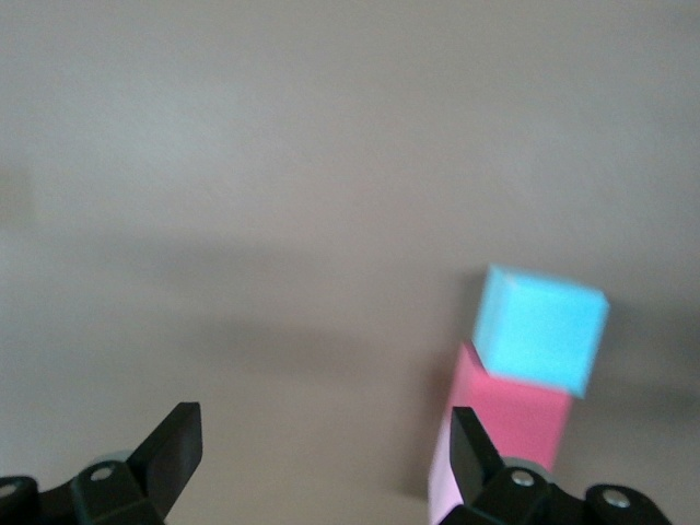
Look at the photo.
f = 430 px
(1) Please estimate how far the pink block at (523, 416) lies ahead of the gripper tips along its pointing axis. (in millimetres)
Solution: Approx. 96 mm.
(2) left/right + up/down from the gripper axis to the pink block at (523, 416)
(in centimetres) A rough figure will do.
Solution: Move the gripper 12 cm to the right and 4 cm down.
